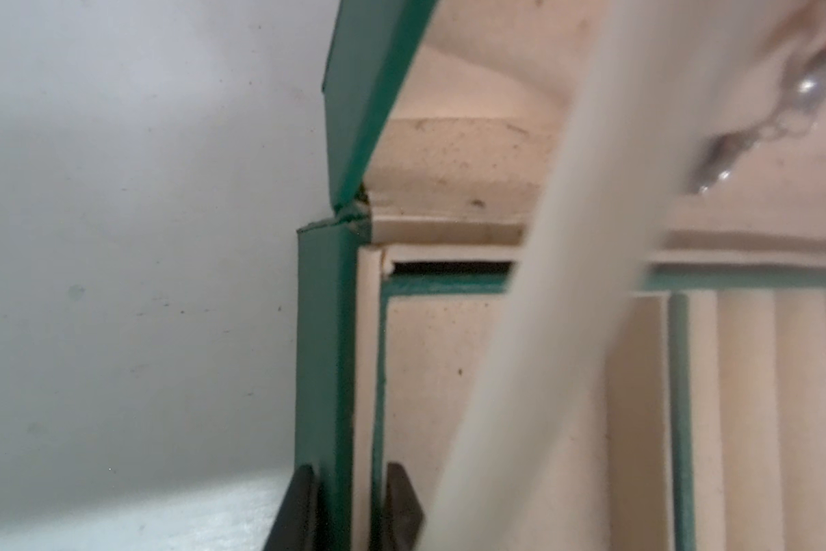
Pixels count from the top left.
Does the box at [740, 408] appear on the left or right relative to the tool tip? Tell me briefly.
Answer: Confirmed: right.
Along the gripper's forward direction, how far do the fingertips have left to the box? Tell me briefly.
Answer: About 2.6 cm along the axis.
